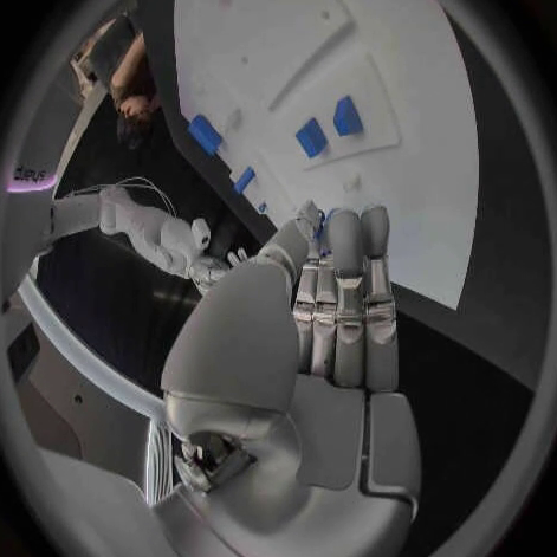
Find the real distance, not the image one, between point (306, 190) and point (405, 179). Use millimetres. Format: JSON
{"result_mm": 130}

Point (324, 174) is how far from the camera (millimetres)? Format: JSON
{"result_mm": 158}

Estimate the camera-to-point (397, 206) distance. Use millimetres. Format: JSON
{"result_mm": 117}

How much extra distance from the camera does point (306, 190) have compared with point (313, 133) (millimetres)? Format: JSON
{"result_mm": 95}

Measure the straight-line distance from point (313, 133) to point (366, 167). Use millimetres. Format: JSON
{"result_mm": 51}

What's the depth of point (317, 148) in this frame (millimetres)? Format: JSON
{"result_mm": 113}

